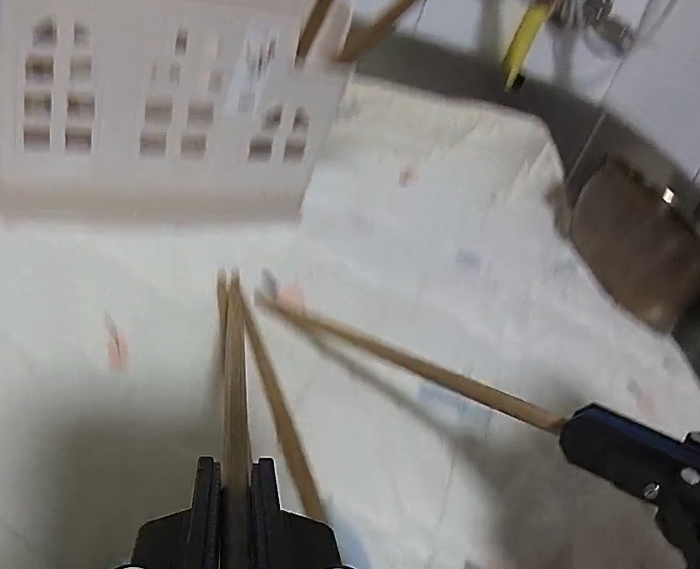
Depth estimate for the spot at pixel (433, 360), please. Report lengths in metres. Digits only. 0.296
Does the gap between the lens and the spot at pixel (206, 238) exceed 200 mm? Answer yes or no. yes
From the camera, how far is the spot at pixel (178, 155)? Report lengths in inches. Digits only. 10.8
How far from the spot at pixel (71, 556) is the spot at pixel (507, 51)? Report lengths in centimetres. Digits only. 56.1
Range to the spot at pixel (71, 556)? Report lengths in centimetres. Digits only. 14.8
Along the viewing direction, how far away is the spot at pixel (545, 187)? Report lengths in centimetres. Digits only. 57.3
